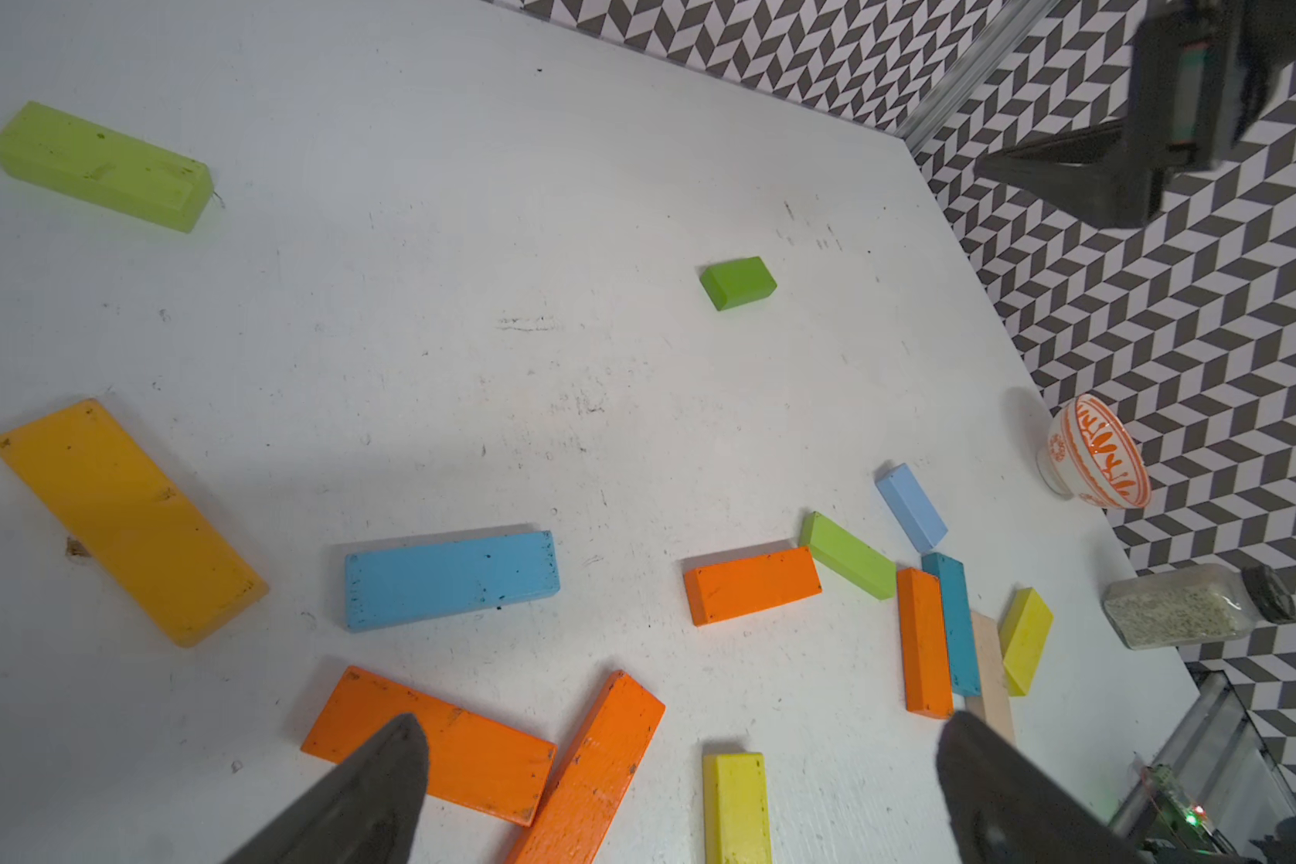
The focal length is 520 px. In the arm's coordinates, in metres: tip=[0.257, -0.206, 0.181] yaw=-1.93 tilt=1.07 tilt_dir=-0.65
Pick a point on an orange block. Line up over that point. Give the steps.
Orange block: at (617, 730)
Where the gripper would land: (487, 742)
Offset right in the image ≈ 0.058 m
Offset up in the image ≈ 0.005 m
Image right, in the arm's axes = (cos(yaw), sin(yaw)) = (cos(-1.93), sin(-1.93)) = (-0.352, -0.936)
Image up, in the arm's axes = (-sin(yaw), cos(yaw)) = (0.936, -0.352)
Move = offset right · image right + offset up · image up = 0.058 · (-0.352, -0.936) + 0.005 · (0.936, -0.352) = (-0.016, -0.056) m
Goal = tip + move = (0.257, -0.206) + (-0.016, -0.056) = (0.241, -0.262) m
Length of the move = √((-0.016)² + (-0.056)²) = 0.058 m
Already lined up (within 0.02 m)? 0.058 ≥ 0.02, so no
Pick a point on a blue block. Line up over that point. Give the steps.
Blue block: at (422, 582)
Where the gripper would land: (487, 742)
Offset right in the image ≈ -0.037 m
Offset up in the image ≈ 0.056 m
Image right, in the arm's axes = (cos(yaw), sin(yaw)) = (cos(-1.93), sin(-1.93)) = (-0.352, -0.936)
Image up, in the arm's axes = (-sin(yaw), cos(yaw)) = (0.936, -0.352)
Move = offset right · image right + offset up · image up = -0.037 · (-0.352, -0.936) + 0.056 · (0.936, -0.352) = (0.065, 0.015) m
Goal = tip + move = (0.257, -0.206) + (0.065, 0.015) = (0.322, -0.191) m
Length of the move = √(0.065² + 0.015²) = 0.067 m
Already lined up (within 0.02 m)? 0.067 ≥ 0.02, so no
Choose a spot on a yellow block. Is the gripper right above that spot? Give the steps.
Yellow block: at (92, 475)
Where the gripper would land: (487, 742)
Offset right in the image ≈ -0.154 m
Offset up in the image ≈ 0.078 m
Image right, in the arm's axes = (cos(yaw), sin(yaw)) = (cos(-1.93), sin(-1.93)) = (-0.352, -0.936)
Image up, in the arm's axes = (-sin(yaw), cos(yaw)) = (0.936, -0.352)
Move = offset right · image right + offset up · image up = -0.154 · (-0.352, -0.936) + 0.078 · (0.936, -0.352) = (0.127, 0.117) m
Goal = tip + move = (0.257, -0.206) + (0.127, 0.117) = (0.384, -0.089) m
Length of the move = √(0.127² + 0.117²) = 0.173 m
Lined up (within 0.02 m)? 0.173 ≥ 0.02, so no
